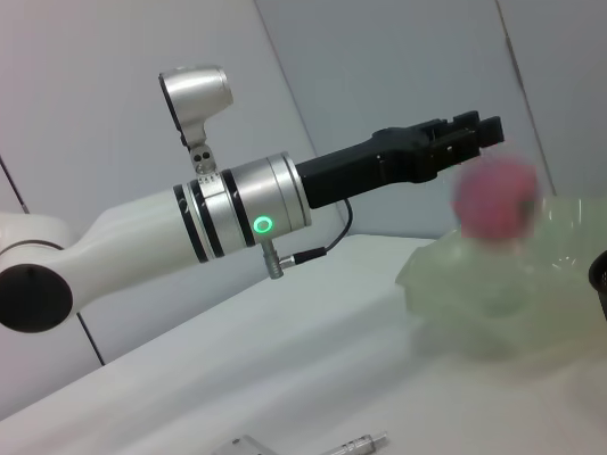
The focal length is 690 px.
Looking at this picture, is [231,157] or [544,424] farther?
[231,157]

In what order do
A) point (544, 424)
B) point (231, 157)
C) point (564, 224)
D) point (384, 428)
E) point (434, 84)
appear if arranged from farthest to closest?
point (231, 157)
point (434, 84)
point (564, 224)
point (384, 428)
point (544, 424)

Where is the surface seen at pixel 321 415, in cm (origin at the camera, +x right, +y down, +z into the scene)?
(1.4, 14.4, 52.9)

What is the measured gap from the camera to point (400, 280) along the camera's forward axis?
2.033ft

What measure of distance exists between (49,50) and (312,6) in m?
0.311

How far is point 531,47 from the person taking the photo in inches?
23.32

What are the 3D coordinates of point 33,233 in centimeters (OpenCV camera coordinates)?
(-18.6, 0.4, 48.6)

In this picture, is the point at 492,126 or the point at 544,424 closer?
the point at 544,424

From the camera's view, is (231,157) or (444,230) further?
(231,157)

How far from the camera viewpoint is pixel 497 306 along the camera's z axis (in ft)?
1.964

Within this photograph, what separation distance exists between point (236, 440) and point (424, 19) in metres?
0.432

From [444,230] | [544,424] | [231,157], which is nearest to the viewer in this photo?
[544,424]

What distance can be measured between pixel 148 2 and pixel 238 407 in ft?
1.724

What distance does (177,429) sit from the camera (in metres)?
0.601

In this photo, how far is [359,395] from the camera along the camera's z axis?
1.758 feet

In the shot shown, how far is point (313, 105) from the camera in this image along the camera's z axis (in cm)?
91.9

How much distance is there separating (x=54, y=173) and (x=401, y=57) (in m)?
0.427

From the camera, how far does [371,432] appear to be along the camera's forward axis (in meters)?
0.479

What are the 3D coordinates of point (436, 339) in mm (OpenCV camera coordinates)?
(112, 94, 577)

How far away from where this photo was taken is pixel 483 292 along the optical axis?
62.3 cm

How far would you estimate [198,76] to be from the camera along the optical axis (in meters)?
0.452

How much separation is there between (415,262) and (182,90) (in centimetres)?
28.8

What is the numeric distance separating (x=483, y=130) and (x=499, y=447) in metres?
0.215
